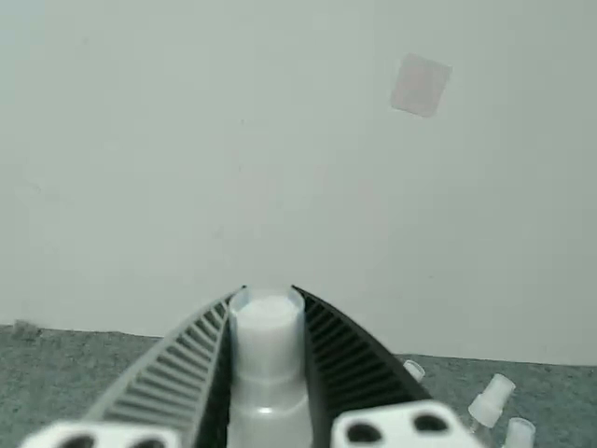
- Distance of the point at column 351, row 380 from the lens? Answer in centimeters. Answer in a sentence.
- Measured from the camera, the point at column 351, row 380 is 8.9 centimeters away.
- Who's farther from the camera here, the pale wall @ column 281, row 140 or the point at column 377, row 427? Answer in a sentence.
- Comparing the pale wall @ column 281, row 140 with the point at column 377, row 427, the object at greater depth is the pale wall @ column 281, row 140.
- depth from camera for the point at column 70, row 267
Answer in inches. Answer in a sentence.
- The point at column 70, row 267 lies at roughly 19.5 inches from the camera.
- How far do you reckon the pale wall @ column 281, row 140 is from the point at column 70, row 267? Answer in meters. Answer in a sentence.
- The 3D distance between the pale wall @ column 281, row 140 and the point at column 70, row 267 comes to 0.289 meters.
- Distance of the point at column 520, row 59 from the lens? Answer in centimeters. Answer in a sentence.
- The point at column 520, row 59 sits 47.0 centimeters from the camera.
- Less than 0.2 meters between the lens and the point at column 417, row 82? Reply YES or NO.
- NO.
